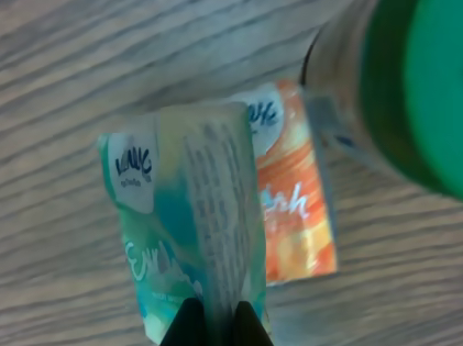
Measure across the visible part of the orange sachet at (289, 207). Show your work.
Actual span ≈ 7.9 cm
Edges: (264, 85), (304, 277)
Apparent span = √((304 − 264)² + (277 − 85)²) = 196 px
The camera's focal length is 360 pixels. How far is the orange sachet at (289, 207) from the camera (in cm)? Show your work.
Depth = focal length × actual span ÷ apparent span = 360 × 7.9 ÷ 196 = 14.5 cm
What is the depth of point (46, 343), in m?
0.172
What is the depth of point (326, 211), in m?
0.141
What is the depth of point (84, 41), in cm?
14.2
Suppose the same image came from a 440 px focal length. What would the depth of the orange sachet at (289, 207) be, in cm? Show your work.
Depth = focal length × actual span ÷ apparent span = 440 × 7.9 ÷ 196 = 17.7 cm
